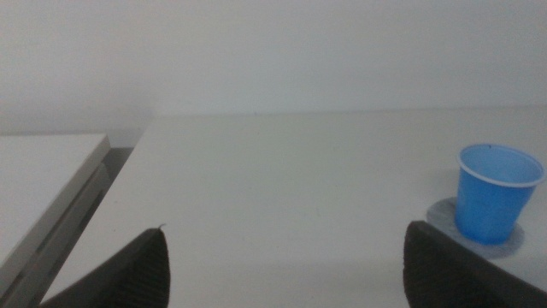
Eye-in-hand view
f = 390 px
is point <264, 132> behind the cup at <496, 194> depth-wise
yes
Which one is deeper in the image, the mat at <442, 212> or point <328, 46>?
point <328, 46>
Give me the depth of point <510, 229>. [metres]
0.351
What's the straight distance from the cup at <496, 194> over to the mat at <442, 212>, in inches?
3.5
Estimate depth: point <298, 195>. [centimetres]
44.1
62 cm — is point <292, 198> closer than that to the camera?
yes
